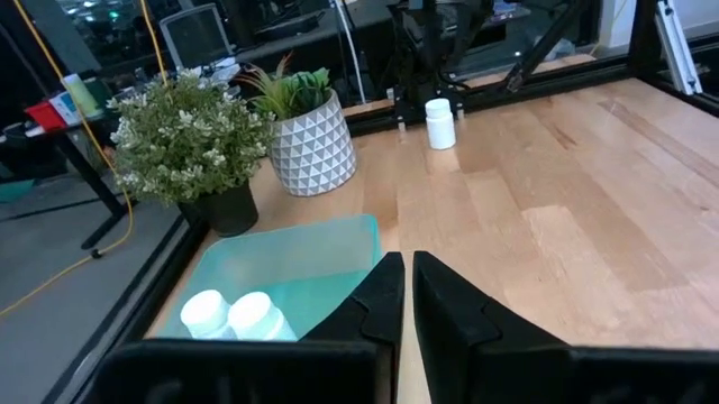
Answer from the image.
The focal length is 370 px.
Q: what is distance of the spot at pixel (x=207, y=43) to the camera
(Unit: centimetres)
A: Around 291.5 centimetres.
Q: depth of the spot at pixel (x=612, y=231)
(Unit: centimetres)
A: I'd estimate 35.7 centimetres.
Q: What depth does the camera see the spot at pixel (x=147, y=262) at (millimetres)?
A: 2192 millimetres or so.
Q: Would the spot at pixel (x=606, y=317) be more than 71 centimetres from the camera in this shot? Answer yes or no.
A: no
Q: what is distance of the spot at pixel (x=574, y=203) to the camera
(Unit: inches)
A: Somewhere near 15.9 inches.
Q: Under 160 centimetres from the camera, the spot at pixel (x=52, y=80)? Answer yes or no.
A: no
